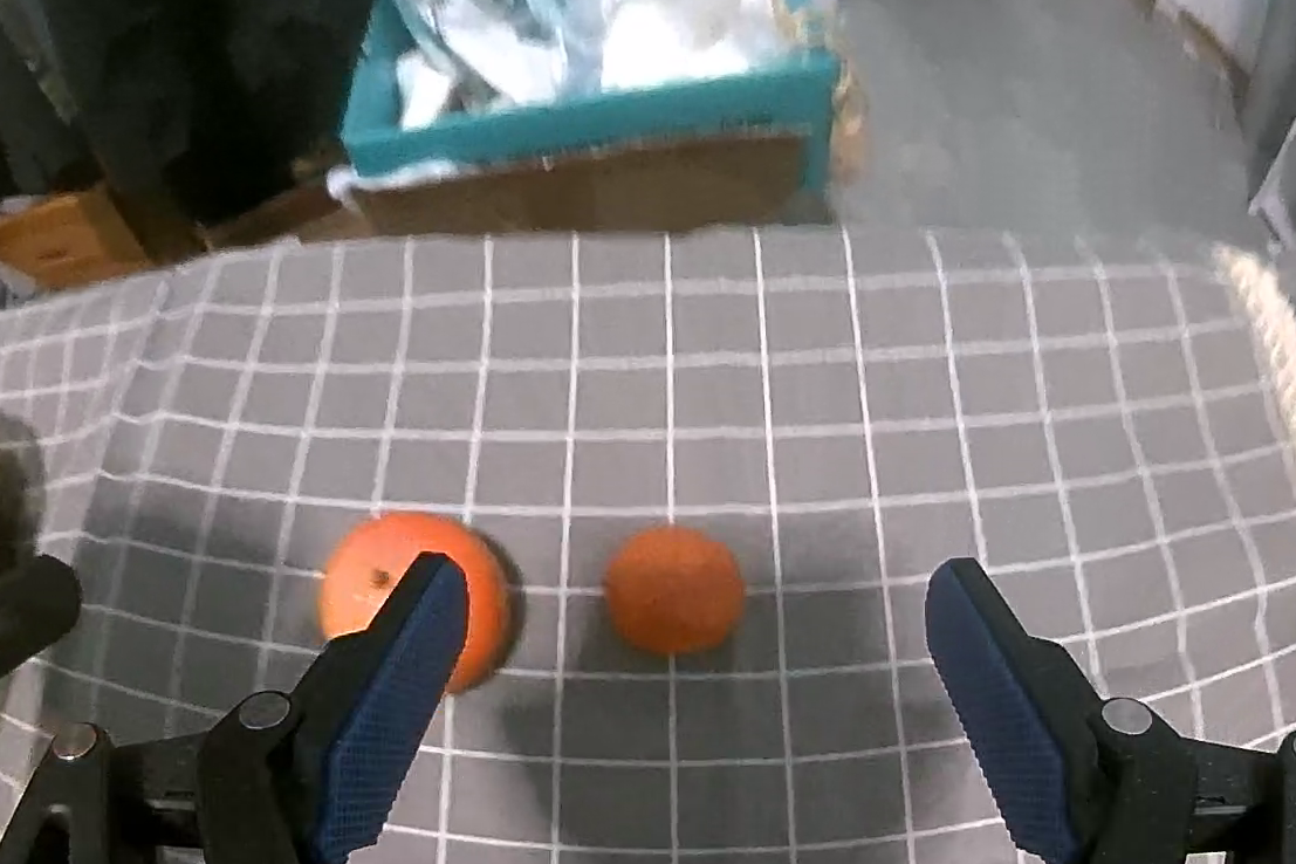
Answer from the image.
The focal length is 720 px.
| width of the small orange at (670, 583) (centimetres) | 4 |
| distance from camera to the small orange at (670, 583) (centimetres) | 22 |
